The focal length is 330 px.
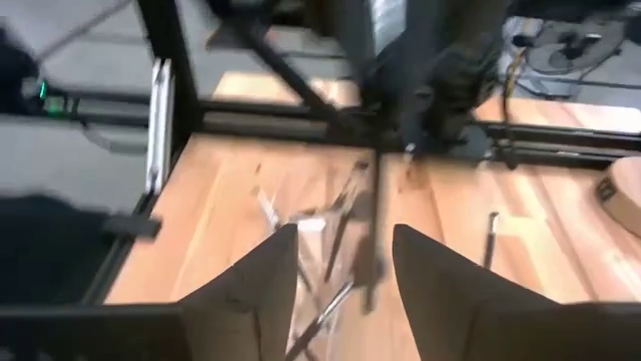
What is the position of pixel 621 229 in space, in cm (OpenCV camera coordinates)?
(36.8, 5.7, 39.0)

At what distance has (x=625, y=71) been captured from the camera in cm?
253.1

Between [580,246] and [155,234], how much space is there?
0.47 m

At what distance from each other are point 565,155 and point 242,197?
45.0 cm

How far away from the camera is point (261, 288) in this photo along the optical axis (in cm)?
6.3

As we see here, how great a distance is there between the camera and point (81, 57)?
224.4cm

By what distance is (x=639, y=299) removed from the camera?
32.9 centimetres

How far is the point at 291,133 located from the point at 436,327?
1.310 feet

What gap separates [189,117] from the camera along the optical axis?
0.44 m

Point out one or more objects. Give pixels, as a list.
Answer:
- clear tray [321, 226]

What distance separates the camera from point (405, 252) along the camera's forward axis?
9.5 cm

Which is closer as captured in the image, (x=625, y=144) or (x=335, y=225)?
(x=335, y=225)

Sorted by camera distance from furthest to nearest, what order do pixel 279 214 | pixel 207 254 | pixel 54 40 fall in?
pixel 54 40 → pixel 279 214 → pixel 207 254

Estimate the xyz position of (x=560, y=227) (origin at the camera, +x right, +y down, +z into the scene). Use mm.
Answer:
(291, 54, 386)

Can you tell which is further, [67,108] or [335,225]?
[67,108]

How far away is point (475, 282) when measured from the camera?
0.222 feet

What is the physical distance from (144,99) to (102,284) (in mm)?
281

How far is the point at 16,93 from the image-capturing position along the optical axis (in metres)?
0.43
